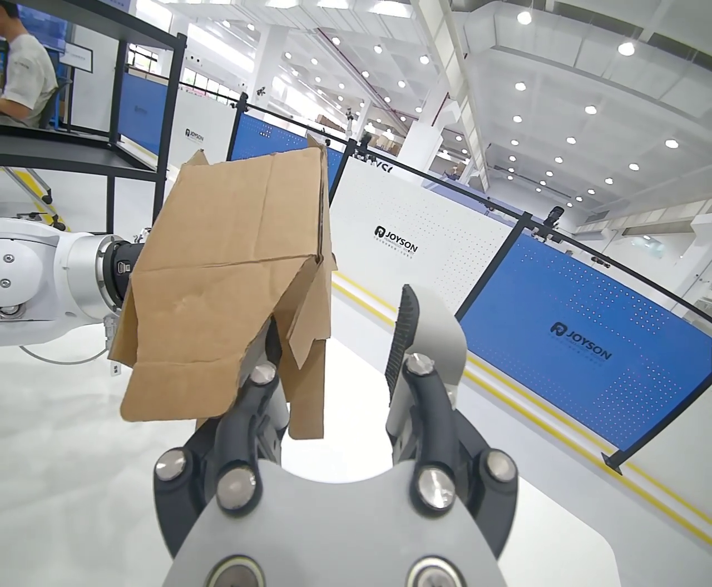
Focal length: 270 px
Tell me how far into the scene the carton at pixel (222, 266) sits, measured from the camera. Use cm.
Answer:
~12.5 cm.
Check whether the distance from the camera to the point at (137, 550) is below 10 cm.
Answer:
No.
Taking 900 cm as the threshold, is the point at (392, 127) beyond it from the camera?
Answer:
No.
